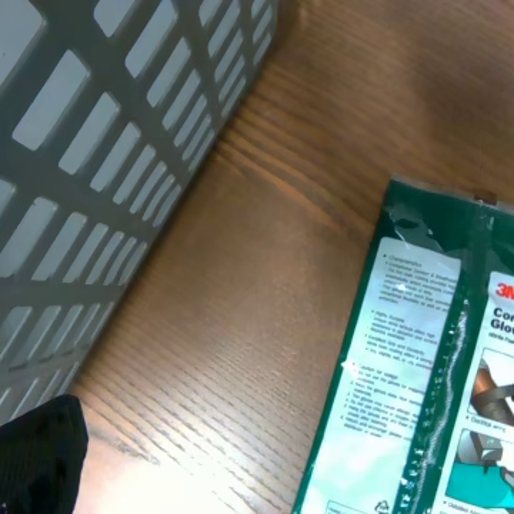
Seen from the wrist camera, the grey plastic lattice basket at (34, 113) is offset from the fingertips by 7 cm left.
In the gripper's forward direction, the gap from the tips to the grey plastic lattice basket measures 5 cm.
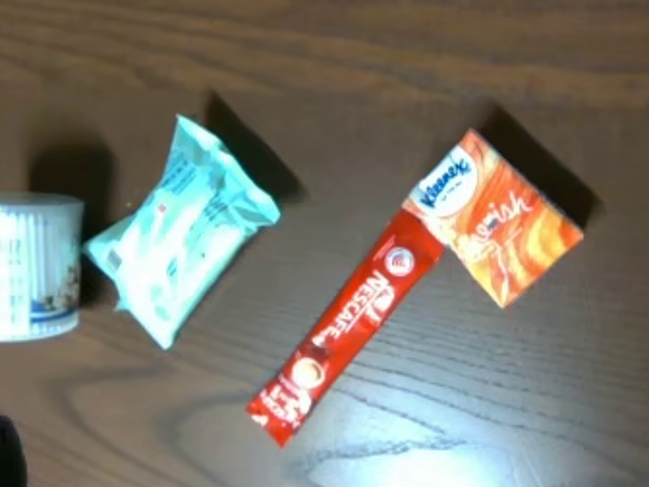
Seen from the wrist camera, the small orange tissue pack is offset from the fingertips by 7 cm right.
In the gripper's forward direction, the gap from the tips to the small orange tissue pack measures 20 cm.
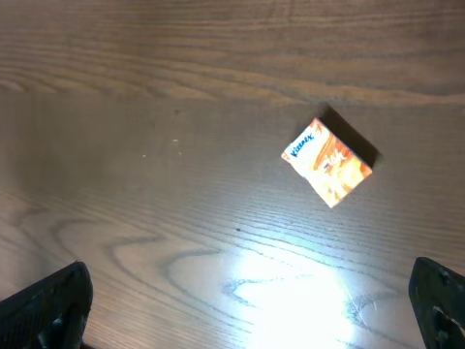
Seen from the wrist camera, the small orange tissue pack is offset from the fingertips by 7 cm right.
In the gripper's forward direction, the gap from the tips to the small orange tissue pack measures 20 cm.
